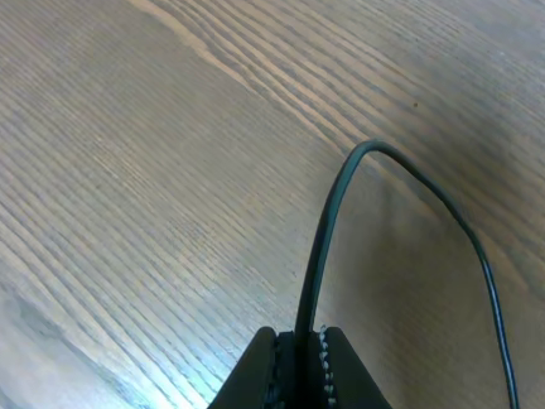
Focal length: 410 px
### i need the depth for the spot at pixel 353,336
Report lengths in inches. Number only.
9.1

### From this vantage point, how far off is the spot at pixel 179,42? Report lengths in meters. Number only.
0.301

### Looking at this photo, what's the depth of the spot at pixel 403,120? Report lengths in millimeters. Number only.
270

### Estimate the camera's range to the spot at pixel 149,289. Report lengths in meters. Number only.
0.248

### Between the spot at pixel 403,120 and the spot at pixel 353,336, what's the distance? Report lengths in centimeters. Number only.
14.3

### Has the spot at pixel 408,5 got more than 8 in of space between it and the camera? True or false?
true

